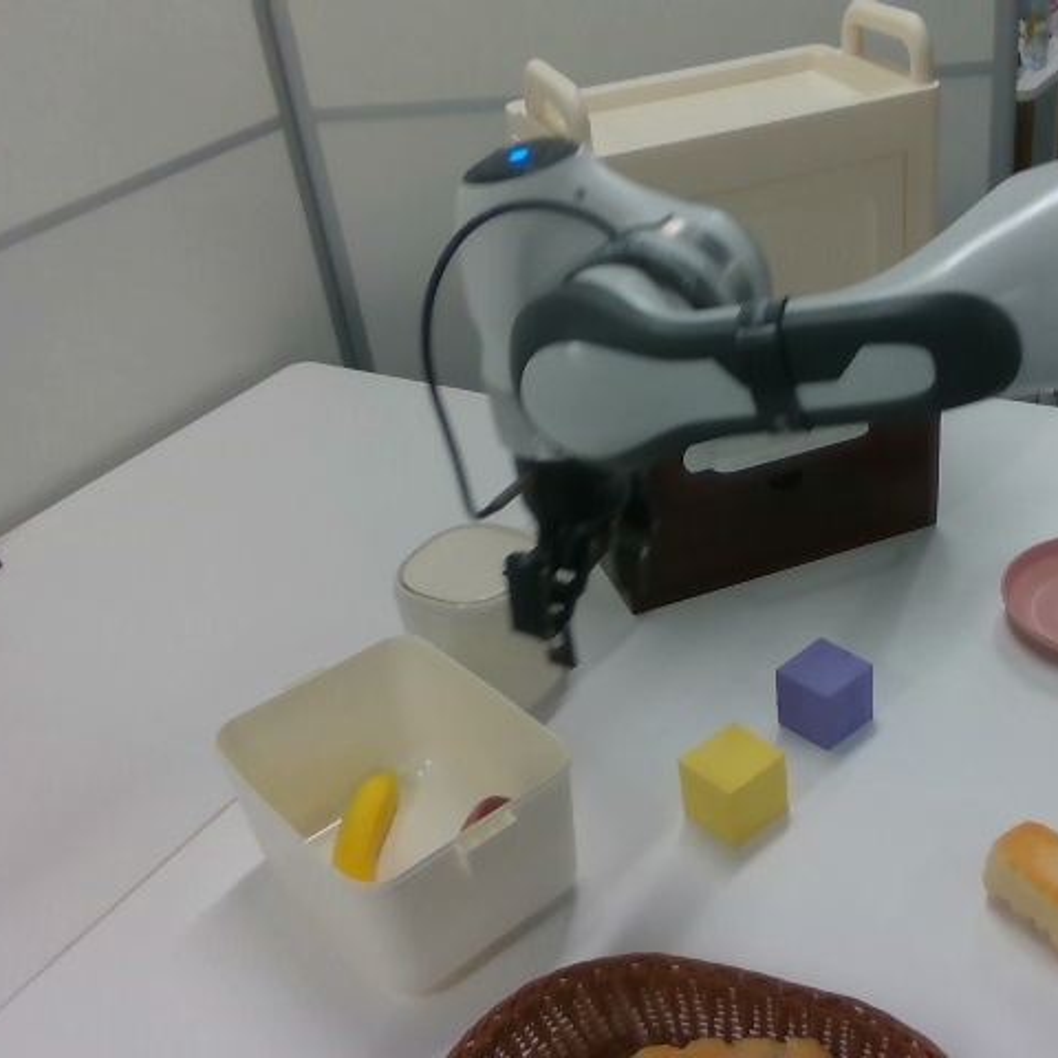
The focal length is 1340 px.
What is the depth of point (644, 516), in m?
0.960
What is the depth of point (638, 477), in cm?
93.1
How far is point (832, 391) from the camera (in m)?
0.625
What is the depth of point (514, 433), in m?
0.815
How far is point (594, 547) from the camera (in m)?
0.882
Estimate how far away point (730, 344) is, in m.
0.628
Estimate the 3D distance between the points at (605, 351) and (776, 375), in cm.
8.5
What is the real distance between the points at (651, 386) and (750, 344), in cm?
5.5
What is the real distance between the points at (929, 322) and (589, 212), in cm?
22.3
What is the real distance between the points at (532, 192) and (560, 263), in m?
0.043
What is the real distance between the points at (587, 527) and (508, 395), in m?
0.124
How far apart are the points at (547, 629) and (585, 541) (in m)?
0.062
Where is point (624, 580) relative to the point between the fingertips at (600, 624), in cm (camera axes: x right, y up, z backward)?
1.6, 3.0, -2.7
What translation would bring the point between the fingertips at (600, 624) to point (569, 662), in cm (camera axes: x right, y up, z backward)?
-1.9, -2.3, 4.0
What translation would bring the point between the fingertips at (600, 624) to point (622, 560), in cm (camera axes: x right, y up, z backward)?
1.5, 4.5, -1.5
